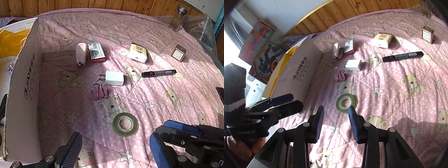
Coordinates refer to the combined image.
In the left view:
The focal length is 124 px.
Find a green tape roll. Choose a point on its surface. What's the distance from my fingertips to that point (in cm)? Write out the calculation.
Where the fingertips would meet: at (115, 133), depth ≈ 13.1 cm
Green tape roll: at (125, 124), depth ≈ 24.7 cm
Ahead = object depth - fingertip depth = 24.7 - 13.1 = 11.6 cm
Right of the fingertips ≈ 2.0 cm
Down from the fingertips ≈ 1.1 cm
Straight-line distance = sqrt(ahead^2 + right^2 + down^2) = sqrt(11.6^2 + 2.0^2 + 1.1^2) = 11.8 cm
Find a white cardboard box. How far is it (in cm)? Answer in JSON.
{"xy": [23, 89], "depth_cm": 14.4}
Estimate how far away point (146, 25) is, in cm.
55.6
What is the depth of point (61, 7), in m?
0.46
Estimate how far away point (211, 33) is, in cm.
66.1
